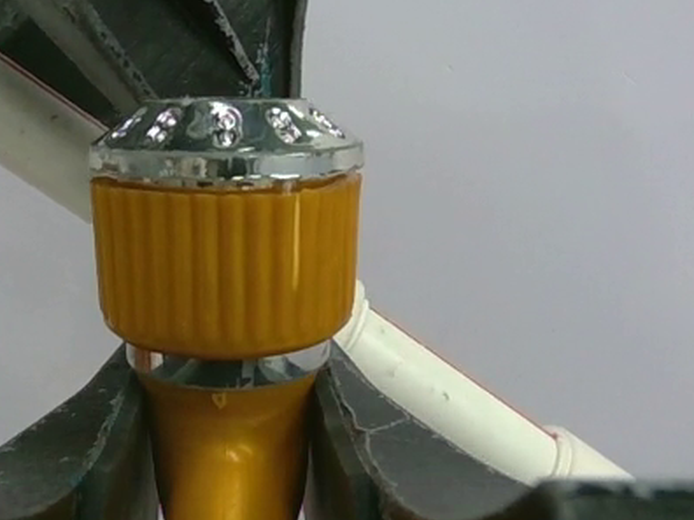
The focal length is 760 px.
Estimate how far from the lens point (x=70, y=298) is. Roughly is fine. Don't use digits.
Five hundred ninety-eight millimetres.

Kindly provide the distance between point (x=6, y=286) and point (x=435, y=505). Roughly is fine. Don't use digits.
Six hundred twenty millimetres.

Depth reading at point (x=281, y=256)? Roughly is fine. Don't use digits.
Ninety-five millimetres.

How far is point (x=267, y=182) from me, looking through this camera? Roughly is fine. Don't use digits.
Ninety-two millimetres.

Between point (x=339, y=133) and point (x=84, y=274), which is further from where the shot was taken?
Point (x=84, y=274).

